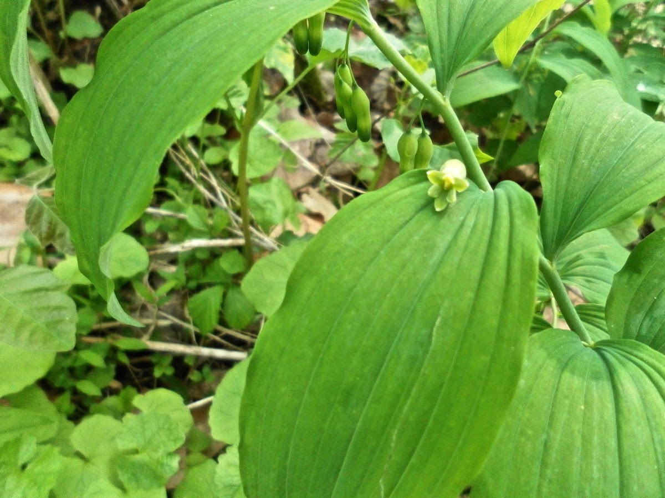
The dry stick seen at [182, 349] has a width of 0.007 m.
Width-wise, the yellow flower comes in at 0.014 m.
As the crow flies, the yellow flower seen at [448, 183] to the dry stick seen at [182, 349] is 0.233 m.
